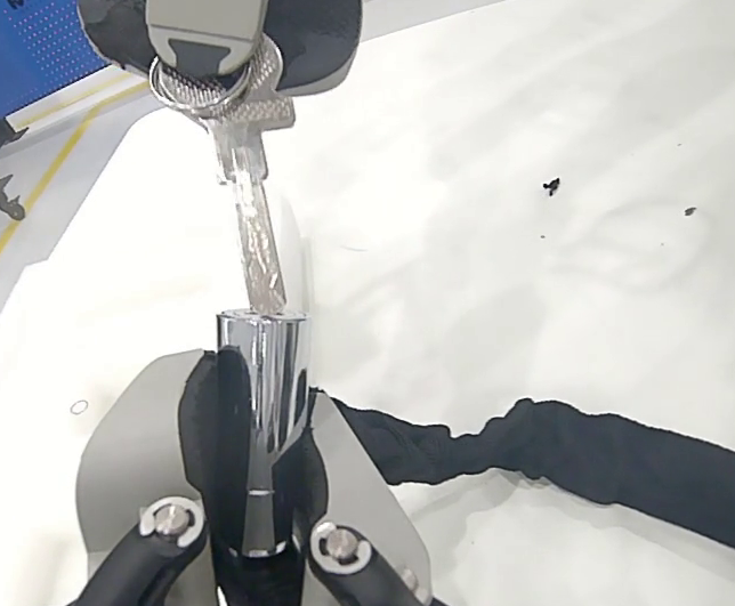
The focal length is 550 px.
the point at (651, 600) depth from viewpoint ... 18.2 centimeters
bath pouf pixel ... No bath pouf in this image
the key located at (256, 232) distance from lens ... 11.9 centimeters
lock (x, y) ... (264, 357)
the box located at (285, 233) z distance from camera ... No box in this image
